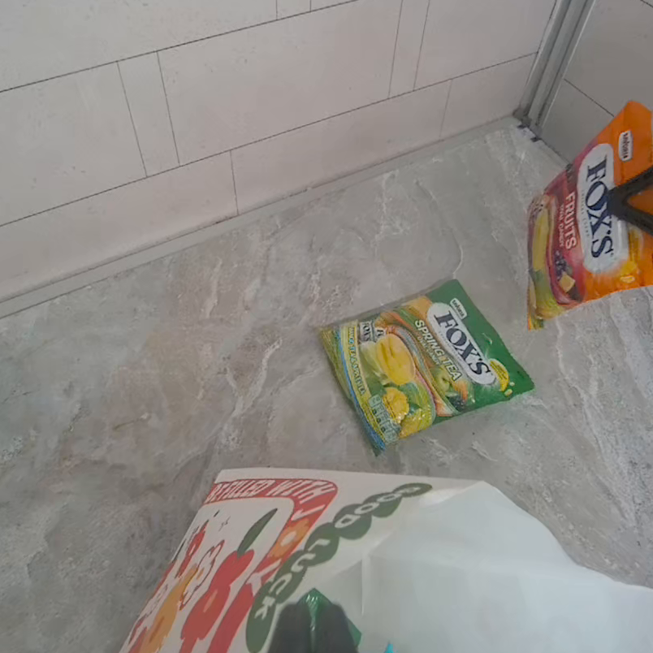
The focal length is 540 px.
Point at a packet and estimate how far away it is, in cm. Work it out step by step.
Location: (424, 362)
Opposite edges: (402, 303), (450, 417)
Size in the image = sqrt((450 - 402)^2 + (417 - 303)^2) = 124 px
Physical size: about 11.9 cm
Distance = focal length * physical size / size in the image = 540 * 11.9 / 124 = 51.8 cm
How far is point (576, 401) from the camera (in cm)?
52.3
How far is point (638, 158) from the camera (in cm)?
38.6
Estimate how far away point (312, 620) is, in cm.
8.8
